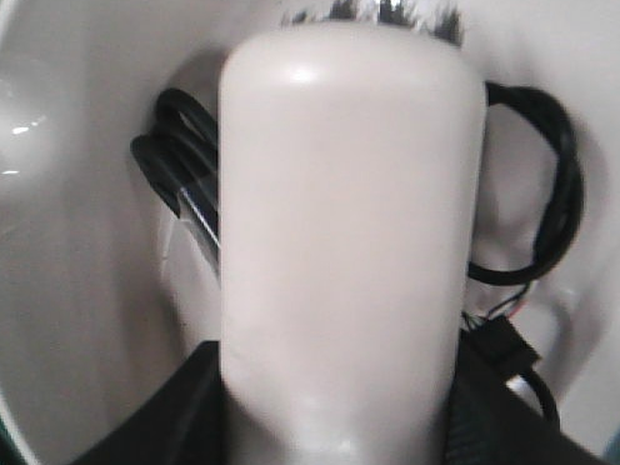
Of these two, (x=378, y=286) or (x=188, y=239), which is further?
(x=188, y=239)

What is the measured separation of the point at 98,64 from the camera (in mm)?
159

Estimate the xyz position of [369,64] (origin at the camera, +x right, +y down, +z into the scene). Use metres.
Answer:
(0.008, -0.023, 0.085)

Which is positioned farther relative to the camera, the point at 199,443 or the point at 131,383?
the point at 131,383

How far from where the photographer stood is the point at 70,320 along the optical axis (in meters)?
0.181

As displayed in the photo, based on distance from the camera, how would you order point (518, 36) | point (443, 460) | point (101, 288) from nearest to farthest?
1. point (443, 460)
2. point (518, 36)
3. point (101, 288)

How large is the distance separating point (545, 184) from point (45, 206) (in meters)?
0.135

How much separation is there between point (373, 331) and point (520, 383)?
0.086 m

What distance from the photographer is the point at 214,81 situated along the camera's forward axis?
18.6cm

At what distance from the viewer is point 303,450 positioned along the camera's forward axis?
7.9cm

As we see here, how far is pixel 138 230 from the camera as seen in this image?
196 millimetres

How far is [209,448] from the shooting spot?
0.098 metres

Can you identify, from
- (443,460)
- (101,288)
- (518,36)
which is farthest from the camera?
(101,288)

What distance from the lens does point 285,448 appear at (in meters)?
0.080

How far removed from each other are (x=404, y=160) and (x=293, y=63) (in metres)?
0.021

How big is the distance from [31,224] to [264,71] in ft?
0.335

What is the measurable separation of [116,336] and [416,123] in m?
0.142

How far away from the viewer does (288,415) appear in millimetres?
88

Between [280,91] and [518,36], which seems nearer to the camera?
[280,91]

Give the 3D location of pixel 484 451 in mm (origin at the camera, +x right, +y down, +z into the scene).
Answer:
(24, 31, 86)

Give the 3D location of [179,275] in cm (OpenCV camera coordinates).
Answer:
(-4.4, 1.5, 21.3)

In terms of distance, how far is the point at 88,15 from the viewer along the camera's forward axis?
0.149m

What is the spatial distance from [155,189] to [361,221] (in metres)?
0.109
